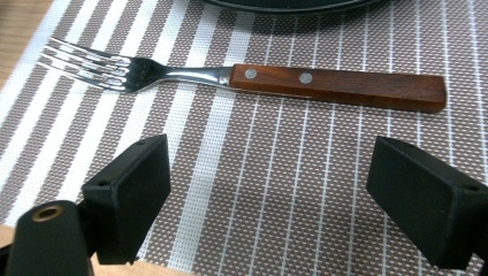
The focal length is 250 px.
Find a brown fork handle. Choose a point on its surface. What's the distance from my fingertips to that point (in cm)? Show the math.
Where the fingertips would meet: pixel (263, 152), depth ≈ 11.2 cm
Brown fork handle: pixel (397, 91), depth ≈ 11.1 cm
Forward = object depth - fingertip depth = 11.1 - 11.2 = -0.1 cm
Right of the fingertips ≈ 6.0 cm
Down from the fingertips ≈ -2.7 cm
Total distance = sqrt(forward^2 + right^2 + down^2) = sqrt((-0.1)^2 + 6.0^2 + (-2.7)^2) = 6.6 cm
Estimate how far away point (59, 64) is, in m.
0.158
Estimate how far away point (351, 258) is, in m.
0.100
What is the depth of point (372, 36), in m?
0.133
